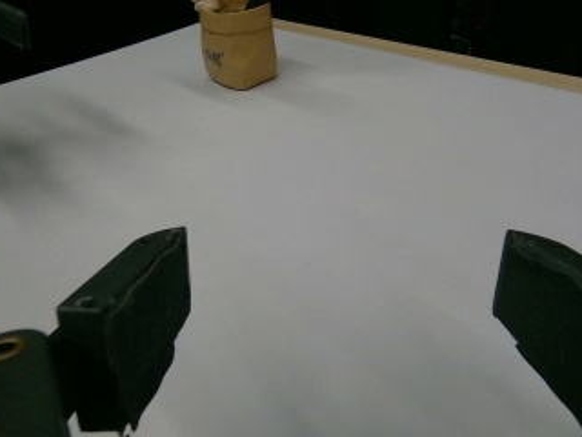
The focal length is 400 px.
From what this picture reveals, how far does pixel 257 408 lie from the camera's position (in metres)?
0.169

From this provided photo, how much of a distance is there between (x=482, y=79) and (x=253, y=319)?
1.095 feet

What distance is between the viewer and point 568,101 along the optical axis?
0.334m

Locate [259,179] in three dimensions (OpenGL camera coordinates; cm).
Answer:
(-2.3, 2.9, -29.7)

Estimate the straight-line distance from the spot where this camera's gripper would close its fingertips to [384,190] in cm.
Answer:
17.0

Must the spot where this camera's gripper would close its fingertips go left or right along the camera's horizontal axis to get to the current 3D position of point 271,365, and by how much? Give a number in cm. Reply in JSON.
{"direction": "left", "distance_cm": 2.1}

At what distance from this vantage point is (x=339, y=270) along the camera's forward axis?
0.222m

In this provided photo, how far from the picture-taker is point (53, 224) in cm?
28.3

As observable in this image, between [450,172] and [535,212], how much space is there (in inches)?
2.44

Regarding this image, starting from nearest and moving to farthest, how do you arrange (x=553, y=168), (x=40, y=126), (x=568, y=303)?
(x=568, y=303) < (x=553, y=168) < (x=40, y=126)

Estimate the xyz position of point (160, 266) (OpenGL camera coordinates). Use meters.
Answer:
(-0.026, -0.010, -0.079)

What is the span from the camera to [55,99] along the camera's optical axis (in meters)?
0.460

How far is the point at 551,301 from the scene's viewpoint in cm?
7.6

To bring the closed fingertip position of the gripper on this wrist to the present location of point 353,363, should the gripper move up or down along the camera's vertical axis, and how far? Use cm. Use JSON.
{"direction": "down", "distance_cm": 5.9}

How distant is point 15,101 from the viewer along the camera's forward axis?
18.41 inches

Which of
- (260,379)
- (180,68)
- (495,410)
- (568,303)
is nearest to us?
(568,303)

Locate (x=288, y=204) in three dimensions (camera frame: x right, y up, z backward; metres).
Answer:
(-0.002, 0.009, -0.271)

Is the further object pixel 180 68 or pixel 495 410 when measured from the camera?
pixel 180 68

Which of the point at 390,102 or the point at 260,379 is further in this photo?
the point at 390,102

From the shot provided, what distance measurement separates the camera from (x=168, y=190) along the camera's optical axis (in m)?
0.300

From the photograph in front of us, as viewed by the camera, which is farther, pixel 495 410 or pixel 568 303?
pixel 495 410

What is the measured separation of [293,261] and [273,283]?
0.061ft

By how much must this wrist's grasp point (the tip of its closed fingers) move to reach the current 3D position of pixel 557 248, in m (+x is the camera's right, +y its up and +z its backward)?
(0.043, 0.000, 0.032)

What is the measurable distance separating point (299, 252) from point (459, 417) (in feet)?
0.387

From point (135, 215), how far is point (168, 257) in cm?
21.5

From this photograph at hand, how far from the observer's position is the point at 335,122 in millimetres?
350

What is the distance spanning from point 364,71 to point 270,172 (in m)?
0.201
